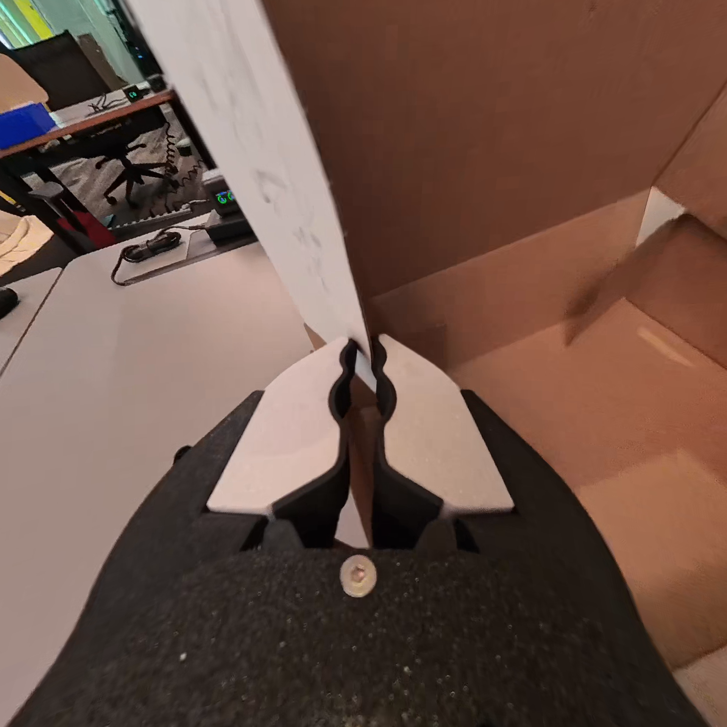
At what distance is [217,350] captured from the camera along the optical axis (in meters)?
0.391

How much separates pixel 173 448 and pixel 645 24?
17.62 inches

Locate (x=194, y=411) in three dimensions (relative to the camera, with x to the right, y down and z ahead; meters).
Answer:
(-0.188, 0.053, 0.340)

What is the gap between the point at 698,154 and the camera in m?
0.214

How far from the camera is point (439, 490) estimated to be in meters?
0.066

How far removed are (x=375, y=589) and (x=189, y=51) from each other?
140 millimetres

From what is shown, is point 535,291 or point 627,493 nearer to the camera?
point 627,493

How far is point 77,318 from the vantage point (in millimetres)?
504

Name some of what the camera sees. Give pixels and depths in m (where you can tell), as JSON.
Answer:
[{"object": "coiled black cable", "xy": [145, 251]}, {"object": "green-lit display", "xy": [226, 212], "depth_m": 0.545}, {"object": "open cardboard box", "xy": [590, 452], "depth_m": 0.235}]

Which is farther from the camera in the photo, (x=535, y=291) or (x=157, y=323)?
(x=157, y=323)

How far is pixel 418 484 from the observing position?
0.067 m

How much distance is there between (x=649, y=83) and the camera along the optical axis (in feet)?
0.555

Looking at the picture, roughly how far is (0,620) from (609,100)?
1.877 feet

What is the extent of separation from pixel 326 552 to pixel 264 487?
0.022m

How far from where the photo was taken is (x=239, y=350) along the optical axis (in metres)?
0.382

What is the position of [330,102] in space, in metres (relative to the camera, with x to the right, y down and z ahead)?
(-0.012, -0.099, 0.115)

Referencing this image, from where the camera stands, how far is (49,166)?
6.081ft

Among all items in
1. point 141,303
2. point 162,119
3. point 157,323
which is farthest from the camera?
point 162,119
